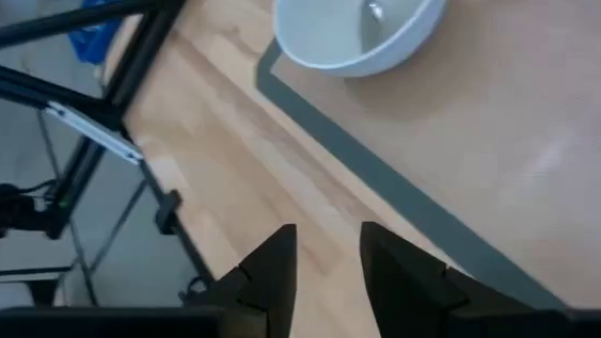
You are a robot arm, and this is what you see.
Relative to the camera, pixel 63,179 is deeper than pixel 364,207 by 33.6 centimetres.
Relative to the camera, pixel 177,105 is deeper than pixel 569,262 by 28.6 centimetres.
Relative to the camera, pixel 14,13 is deeper than pixel 249,100 by 309.6 centimetres.
The 3D distance between pixel 576,17 and pixel 14,13 comes to 477.6 centimetres.
